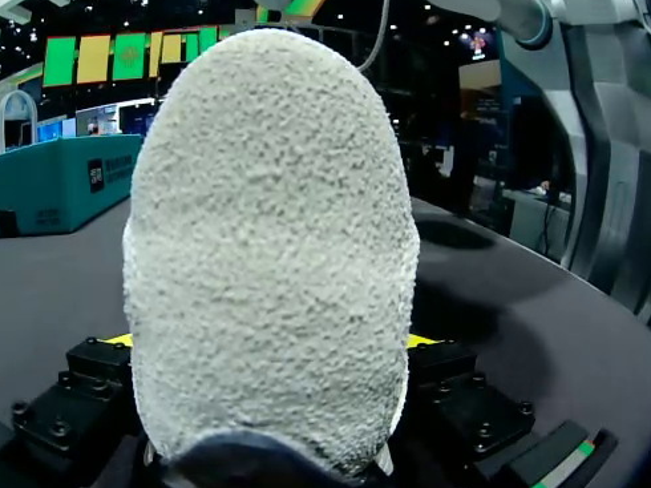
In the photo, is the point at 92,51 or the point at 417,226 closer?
the point at 417,226

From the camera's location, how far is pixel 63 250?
230 mm

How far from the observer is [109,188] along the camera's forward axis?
15.86 inches

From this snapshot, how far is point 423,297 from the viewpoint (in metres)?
0.212

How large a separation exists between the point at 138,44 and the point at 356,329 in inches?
215.86

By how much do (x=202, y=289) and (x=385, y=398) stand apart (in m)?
0.049

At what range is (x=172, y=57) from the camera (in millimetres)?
1932

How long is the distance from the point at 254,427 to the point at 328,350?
0.024 m

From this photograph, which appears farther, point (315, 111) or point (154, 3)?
point (154, 3)

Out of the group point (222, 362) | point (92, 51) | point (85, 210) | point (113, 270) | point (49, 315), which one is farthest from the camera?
point (92, 51)

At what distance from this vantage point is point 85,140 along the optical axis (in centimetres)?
29.7

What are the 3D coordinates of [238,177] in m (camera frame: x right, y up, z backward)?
(-0.017, 0.013, -0.052)

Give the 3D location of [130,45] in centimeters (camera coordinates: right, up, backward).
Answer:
(-317.9, 338.7, -301.5)

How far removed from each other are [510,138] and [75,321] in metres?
2.300

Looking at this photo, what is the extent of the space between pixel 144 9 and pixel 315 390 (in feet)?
18.983

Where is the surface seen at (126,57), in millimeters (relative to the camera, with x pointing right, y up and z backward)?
(-3240, 3161, -3071)

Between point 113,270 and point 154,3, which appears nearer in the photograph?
point 113,270

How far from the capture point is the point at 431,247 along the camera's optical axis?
310mm

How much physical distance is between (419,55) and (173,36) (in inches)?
99.55

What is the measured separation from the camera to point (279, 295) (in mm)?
52

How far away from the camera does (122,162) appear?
1.503 ft

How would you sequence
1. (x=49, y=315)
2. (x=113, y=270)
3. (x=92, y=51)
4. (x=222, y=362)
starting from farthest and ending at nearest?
(x=92, y=51) → (x=113, y=270) → (x=49, y=315) → (x=222, y=362)

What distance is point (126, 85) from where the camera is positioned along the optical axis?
10.725ft
